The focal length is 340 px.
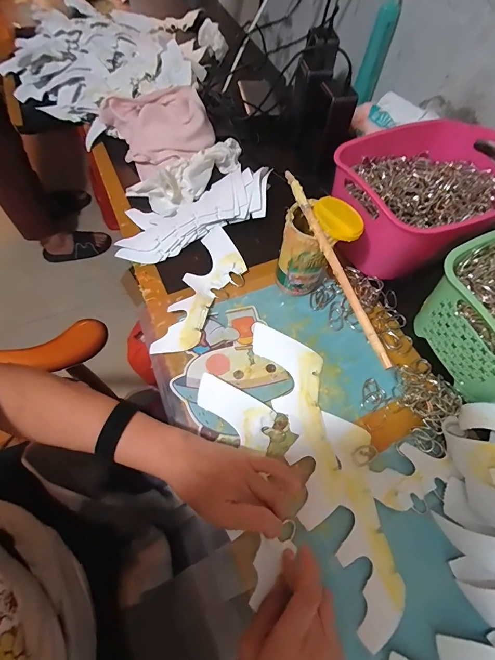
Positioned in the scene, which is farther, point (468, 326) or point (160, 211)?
point (160, 211)

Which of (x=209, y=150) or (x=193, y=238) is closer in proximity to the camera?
(x=193, y=238)

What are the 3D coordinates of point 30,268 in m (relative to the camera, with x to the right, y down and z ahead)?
(-0.880, -0.250, 1.370)

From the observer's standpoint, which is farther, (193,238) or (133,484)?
(193,238)

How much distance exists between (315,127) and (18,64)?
24.63 inches

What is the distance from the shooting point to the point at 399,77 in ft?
2.150

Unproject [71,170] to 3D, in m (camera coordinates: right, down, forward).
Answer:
(-0.708, -0.643, 1.355)

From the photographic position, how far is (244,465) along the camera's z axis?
31.9cm

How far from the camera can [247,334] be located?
1.504ft

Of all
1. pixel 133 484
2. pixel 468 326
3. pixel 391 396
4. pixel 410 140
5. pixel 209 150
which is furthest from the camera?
pixel 209 150

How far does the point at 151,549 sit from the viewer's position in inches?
18.90

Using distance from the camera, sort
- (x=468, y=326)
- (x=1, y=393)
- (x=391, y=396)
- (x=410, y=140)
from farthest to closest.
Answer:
(x=410, y=140) > (x=391, y=396) > (x=468, y=326) > (x=1, y=393)

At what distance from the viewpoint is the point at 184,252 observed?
525 millimetres

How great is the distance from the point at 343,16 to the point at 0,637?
1082 millimetres

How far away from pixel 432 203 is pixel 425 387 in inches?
10.59

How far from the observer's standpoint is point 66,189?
4.728ft

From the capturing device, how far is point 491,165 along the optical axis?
52.8 cm

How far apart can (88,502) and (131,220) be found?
16.54 inches

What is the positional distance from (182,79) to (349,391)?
2.169ft

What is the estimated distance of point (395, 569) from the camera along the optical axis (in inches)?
13.43

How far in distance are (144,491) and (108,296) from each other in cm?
104.4

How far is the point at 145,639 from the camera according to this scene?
42.7 cm

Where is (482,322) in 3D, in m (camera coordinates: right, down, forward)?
(0.255, -0.008, 0.366)
